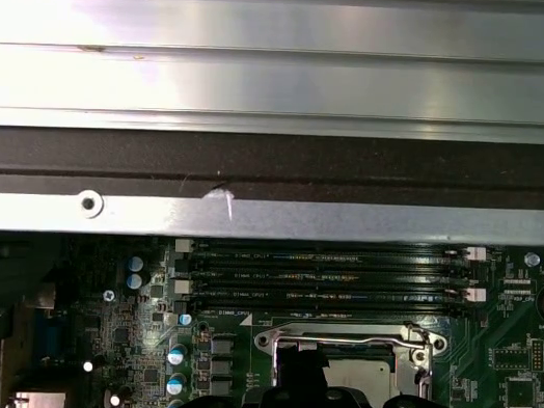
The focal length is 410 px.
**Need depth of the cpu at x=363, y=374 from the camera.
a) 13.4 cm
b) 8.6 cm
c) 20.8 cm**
c

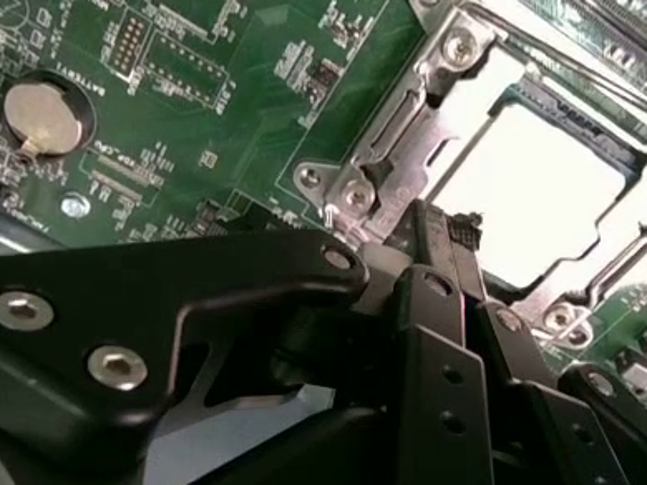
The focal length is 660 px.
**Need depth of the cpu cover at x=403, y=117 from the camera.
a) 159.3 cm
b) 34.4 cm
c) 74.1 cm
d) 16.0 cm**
d

